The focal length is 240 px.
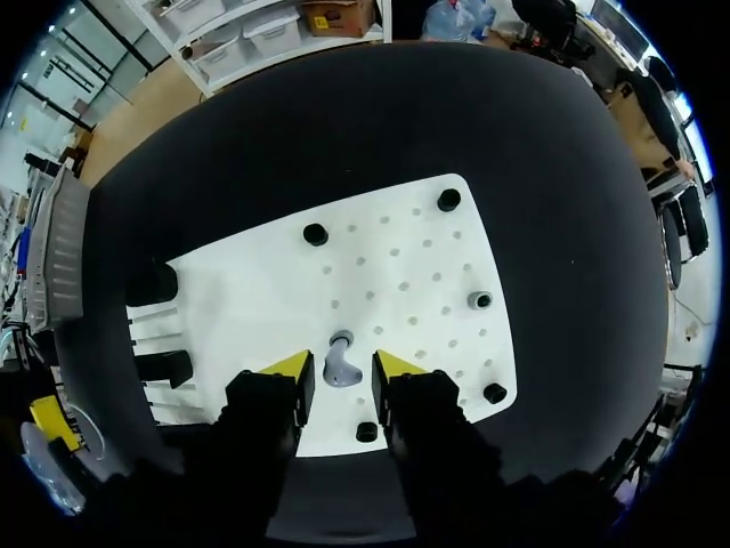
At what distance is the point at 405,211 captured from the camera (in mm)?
137

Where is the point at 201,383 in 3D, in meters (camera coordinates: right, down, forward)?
(-0.108, 0.084, 0.135)

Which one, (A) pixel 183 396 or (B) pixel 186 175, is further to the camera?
(B) pixel 186 175

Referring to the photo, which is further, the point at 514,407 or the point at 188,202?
the point at 188,202

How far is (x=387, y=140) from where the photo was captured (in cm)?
15.1

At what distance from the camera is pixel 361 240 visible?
137 mm

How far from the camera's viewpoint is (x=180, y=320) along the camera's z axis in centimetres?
14.3

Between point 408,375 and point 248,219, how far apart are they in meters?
0.138

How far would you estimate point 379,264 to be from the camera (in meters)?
0.134

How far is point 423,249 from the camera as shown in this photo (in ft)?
0.436

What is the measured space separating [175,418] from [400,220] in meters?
0.238

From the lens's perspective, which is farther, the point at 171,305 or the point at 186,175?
the point at 186,175

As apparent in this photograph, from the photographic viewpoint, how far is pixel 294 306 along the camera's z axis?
0.446 feet

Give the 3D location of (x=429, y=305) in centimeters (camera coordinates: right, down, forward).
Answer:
(4.4, 2.2, 12.9)

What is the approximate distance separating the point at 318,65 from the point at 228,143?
114 millimetres

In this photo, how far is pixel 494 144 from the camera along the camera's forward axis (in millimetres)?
142

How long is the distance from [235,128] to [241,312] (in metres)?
0.156
